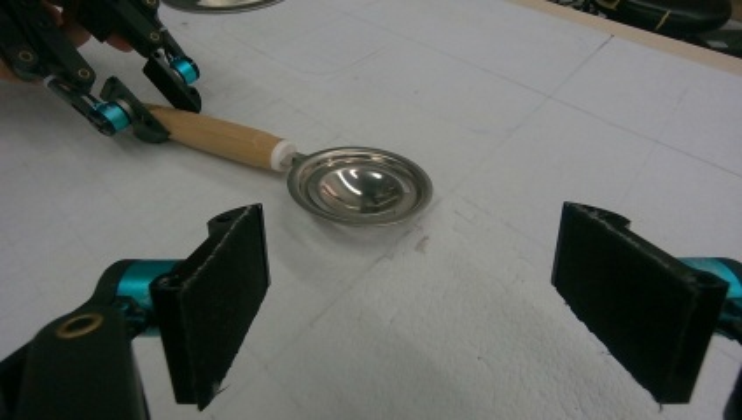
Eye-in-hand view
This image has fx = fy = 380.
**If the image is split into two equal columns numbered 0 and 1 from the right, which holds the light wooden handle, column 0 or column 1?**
column 1

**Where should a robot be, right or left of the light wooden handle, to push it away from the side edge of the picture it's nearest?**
left

